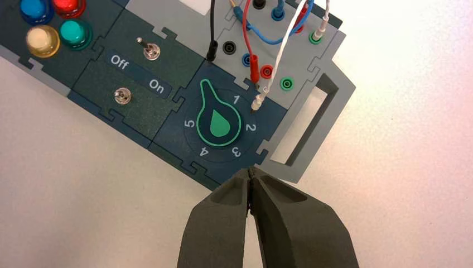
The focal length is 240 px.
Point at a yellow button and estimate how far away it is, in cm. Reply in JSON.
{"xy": [42, 41], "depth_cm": 23.4}
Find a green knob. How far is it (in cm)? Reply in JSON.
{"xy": [217, 123], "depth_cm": 21.8}
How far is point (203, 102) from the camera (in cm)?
21.8
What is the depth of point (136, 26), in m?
0.24
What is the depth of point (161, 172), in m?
0.32
